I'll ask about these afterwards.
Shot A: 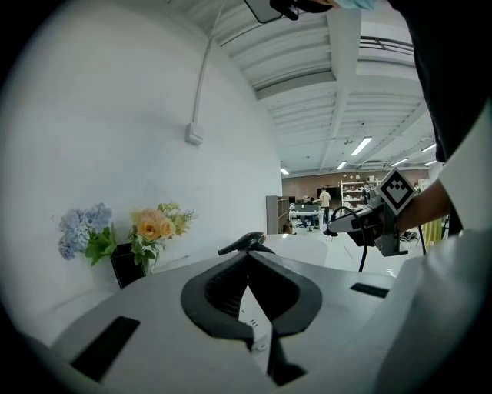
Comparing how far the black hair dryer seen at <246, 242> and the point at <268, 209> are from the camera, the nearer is the black hair dryer seen at <246, 242>.
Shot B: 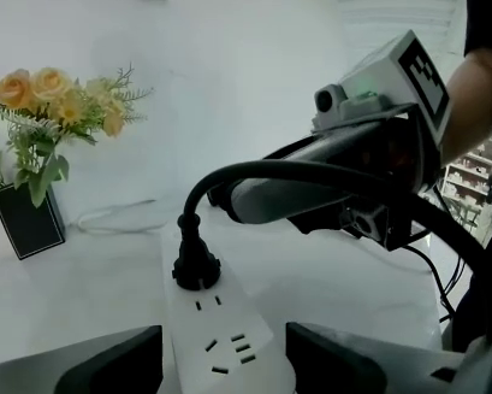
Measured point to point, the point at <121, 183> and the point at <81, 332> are 34.7cm apart.
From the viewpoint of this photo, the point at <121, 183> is 36.9cm away.
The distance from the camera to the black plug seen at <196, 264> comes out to 10.8cm.
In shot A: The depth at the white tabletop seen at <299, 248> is 54.0cm.
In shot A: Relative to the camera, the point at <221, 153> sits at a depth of 73.4cm.
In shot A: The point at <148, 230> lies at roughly 18.2cm from the camera.
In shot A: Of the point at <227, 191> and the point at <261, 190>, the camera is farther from the point at <261, 190>.
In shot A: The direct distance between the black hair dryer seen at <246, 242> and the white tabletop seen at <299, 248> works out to 28.6cm.
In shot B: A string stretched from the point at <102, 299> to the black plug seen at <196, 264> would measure 12.6cm.
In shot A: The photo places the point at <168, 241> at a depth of 41.3cm.
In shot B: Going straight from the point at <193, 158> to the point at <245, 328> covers 49.7cm.
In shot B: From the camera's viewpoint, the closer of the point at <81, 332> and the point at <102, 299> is the point at <81, 332>.
